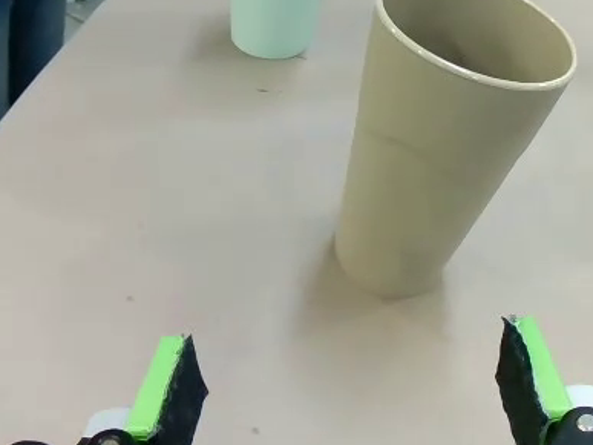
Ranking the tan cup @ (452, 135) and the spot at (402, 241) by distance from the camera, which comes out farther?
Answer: The spot at (402, 241)
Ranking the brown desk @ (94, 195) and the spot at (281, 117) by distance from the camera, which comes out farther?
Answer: The spot at (281, 117)
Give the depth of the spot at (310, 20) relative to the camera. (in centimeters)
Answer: 43.0 cm
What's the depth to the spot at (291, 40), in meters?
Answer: 0.430 m
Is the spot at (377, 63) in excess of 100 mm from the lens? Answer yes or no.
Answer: Yes
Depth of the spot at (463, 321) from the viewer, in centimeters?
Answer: 30.7 cm
